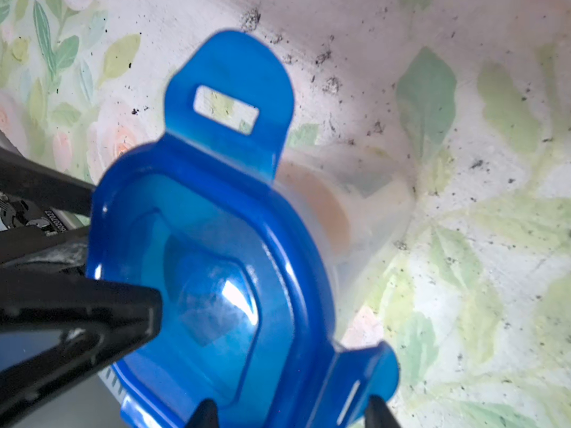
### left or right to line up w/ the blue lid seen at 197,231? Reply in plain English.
It's left for the blue lid seen at 197,231.

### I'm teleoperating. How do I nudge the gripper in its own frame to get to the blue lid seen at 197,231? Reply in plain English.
It's 27 mm left, 36 mm up and 25 mm forward.

